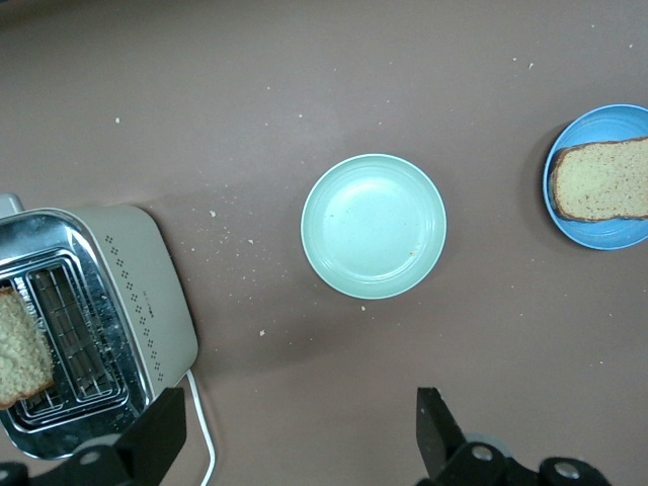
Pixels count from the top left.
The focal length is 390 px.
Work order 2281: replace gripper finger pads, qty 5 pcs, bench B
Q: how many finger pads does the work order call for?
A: 5 pcs
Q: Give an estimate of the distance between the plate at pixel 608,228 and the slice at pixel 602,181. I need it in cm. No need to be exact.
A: 7 cm
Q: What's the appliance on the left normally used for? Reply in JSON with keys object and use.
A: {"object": "toaster", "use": "toasting slices of bread"}
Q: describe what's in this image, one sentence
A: A top-down view of a grayish-brown, crumb-strewn surface with a toaster on the left, an empty plate in the middle, a plate of bread on the right, and black gripper fingers at the bottom edge.
